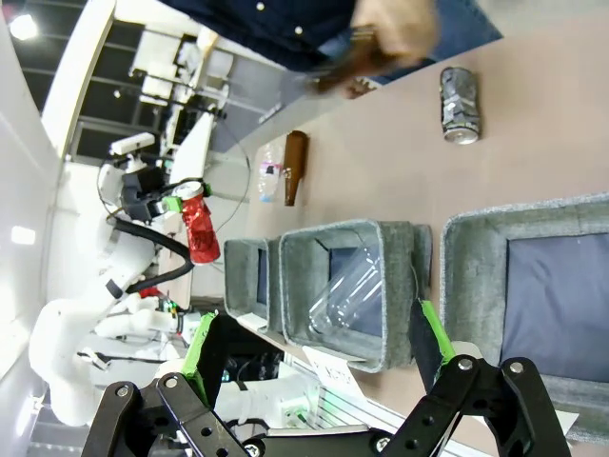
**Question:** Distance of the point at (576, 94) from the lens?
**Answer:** 26 centimetres from the camera.

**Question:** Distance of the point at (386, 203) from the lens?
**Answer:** 56 centimetres from the camera.

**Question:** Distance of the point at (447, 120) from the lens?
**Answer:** 39 centimetres from the camera.

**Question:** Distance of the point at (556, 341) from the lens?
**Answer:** 26 centimetres from the camera.

